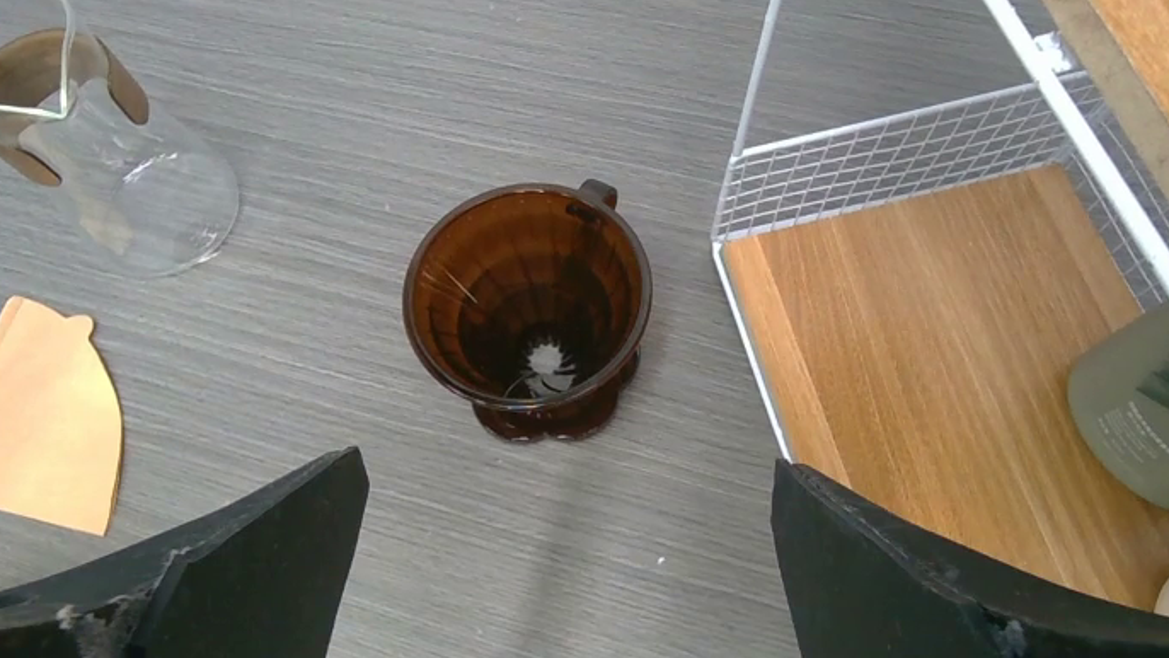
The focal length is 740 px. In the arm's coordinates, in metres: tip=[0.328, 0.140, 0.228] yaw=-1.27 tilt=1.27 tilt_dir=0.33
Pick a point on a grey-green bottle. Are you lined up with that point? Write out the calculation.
Grey-green bottle: at (1163, 427)
Where the gripper would land if lowered vertically: (608, 597)
Offset right in the picture ≈ 0.227 m
Offset up in the picture ≈ 0.058 m
Picture right, in the arm's axes = (cos(yaw), sin(yaw)) = (cos(-1.27), sin(-1.27)) = (0.296, -0.955)
Picture up, in the arm's axes = (-sin(yaw), cos(yaw)) = (0.955, 0.296)
Move = offset right × picture right + offset up × picture up = 0.227 × (0.296, -0.955) + 0.058 × (0.955, 0.296) = (0.123, -0.200) m
New position = tip + move = (0.328, 0.140) + (0.123, -0.200) = (0.451, -0.060) m
Length of the move = √(0.123² + (-0.200)²) = 0.235 m
Lined up (within 0.02 m)? 0.235 ≥ 0.02, so no
